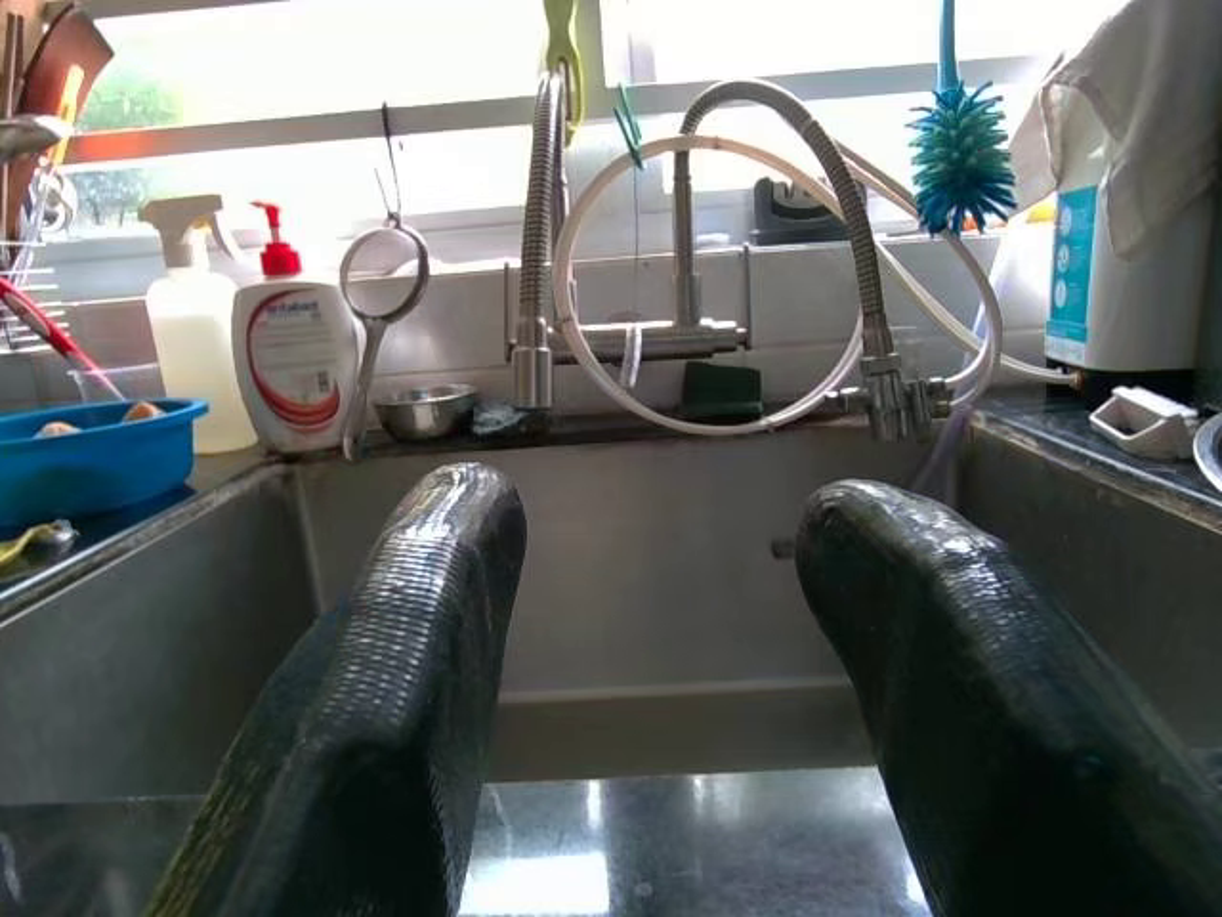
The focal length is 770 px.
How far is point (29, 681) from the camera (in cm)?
34.6
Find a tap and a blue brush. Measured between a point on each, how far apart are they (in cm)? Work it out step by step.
Tap: at (631, 344), depth: about 55.7 cm
Blue brush: at (963, 161), depth: about 45.6 cm
Gap in the image plane: about 21.9 cm
Depth gap = 55.7 - 45.6 = 10.1 cm
Straight-line distance = sqrt(gap in the image plane^2 + depth gap^2) = sqrt(21.9^2 + 10.1^2) = 24.1 cm
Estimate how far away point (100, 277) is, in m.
0.644
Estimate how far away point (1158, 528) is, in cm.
36.3
